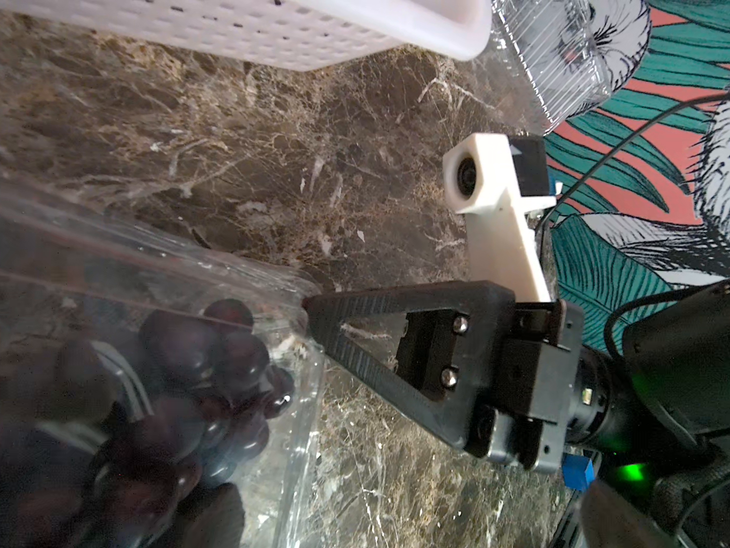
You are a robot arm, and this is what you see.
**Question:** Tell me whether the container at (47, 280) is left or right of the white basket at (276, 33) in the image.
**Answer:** Left

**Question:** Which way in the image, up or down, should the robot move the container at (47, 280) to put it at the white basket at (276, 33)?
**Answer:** Up

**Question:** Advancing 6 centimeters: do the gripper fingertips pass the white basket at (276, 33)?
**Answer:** Nope

